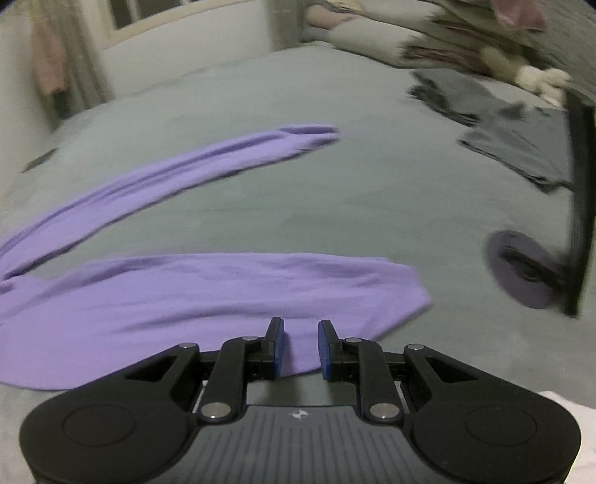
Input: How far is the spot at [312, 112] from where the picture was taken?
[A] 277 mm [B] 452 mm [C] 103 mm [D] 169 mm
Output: B
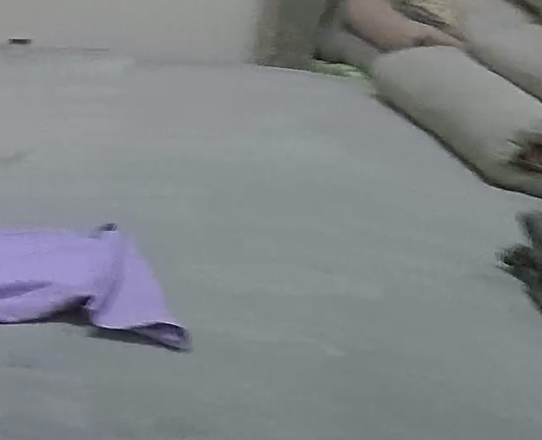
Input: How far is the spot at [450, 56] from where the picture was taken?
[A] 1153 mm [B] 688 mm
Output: A
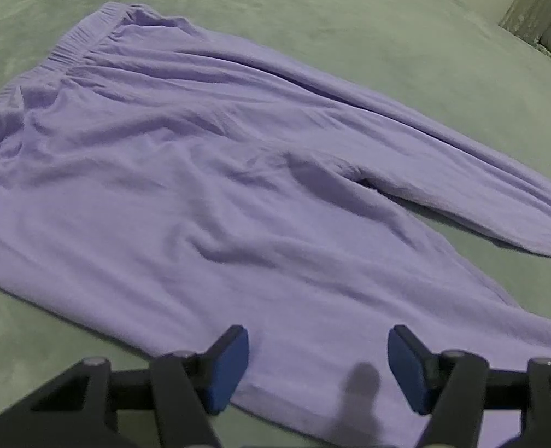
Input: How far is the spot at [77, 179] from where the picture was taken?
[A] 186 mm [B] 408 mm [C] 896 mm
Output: A
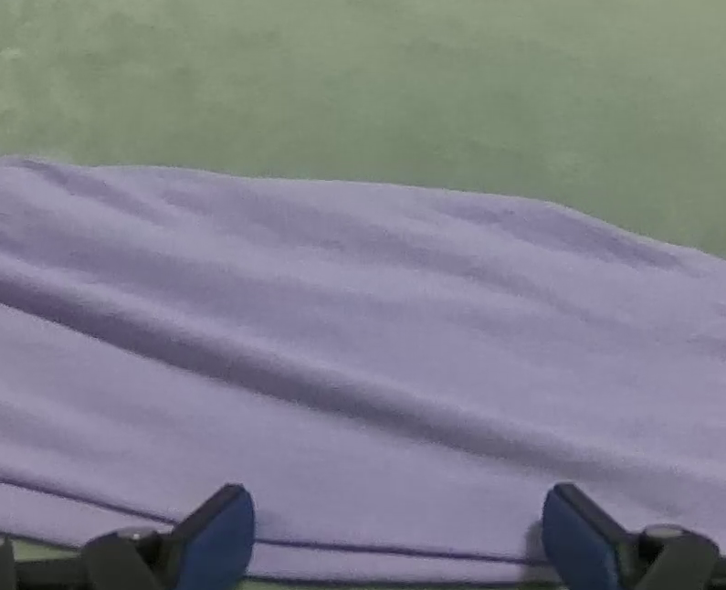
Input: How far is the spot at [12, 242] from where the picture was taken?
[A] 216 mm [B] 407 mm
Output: A
